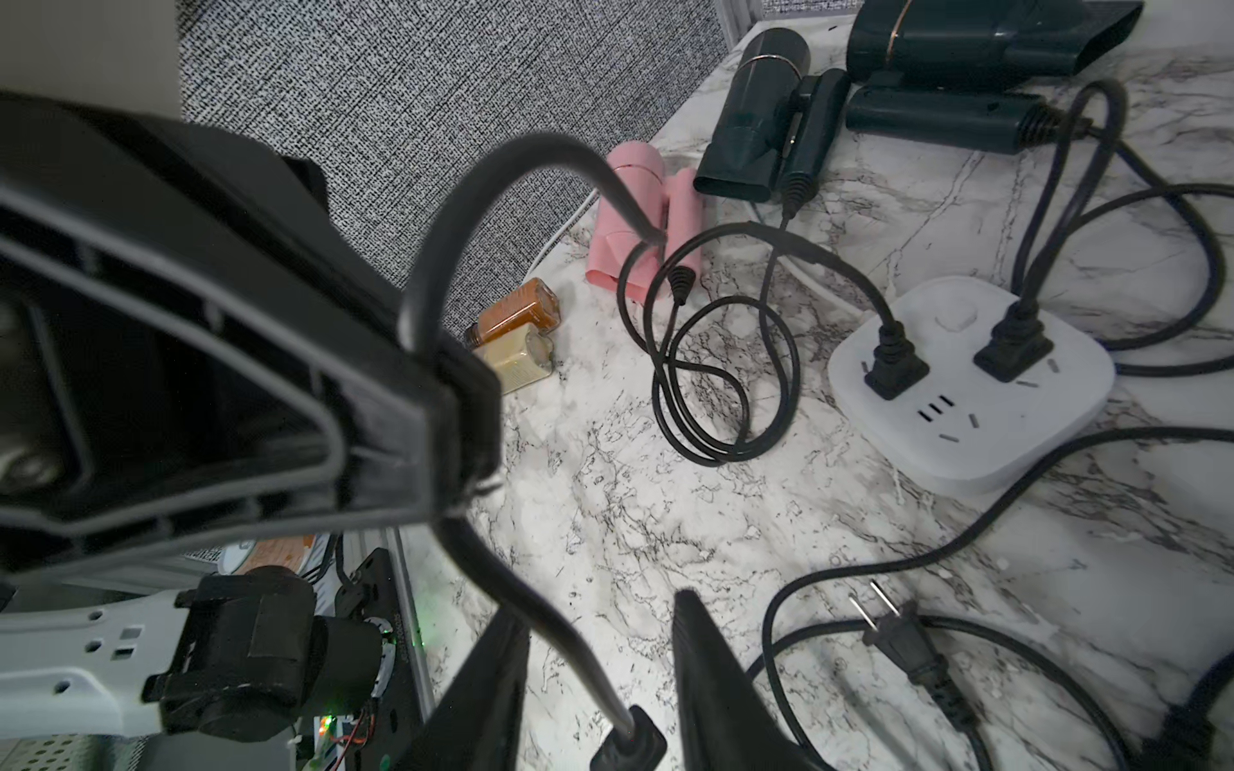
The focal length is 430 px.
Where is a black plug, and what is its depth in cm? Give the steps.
Position in the image: (1017, 346)
Edge pixels: (993, 377), (1038, 318)
Size in the image = sqrt((1038 - 993)**2 + (377 - 318)**2) = 74 px
True size ~ 3.4 cm
Depth = focal length * true size / size in the image = 430 * 3.4 / 74 = 19.8 cm
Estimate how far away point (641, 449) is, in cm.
34.7
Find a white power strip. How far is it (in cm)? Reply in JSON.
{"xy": [966, 429], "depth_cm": 21.6}
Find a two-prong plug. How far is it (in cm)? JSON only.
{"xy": [897, 635], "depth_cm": 19.9}
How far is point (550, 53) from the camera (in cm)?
53.3
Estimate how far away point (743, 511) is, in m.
0.28
